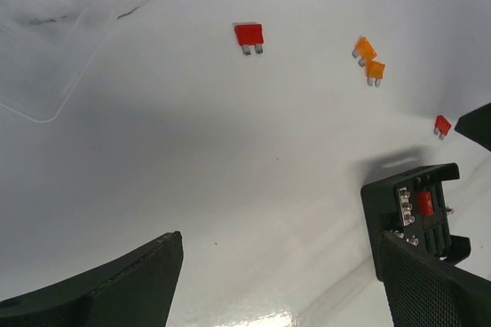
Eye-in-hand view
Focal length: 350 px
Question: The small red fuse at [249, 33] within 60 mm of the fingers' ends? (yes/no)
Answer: no

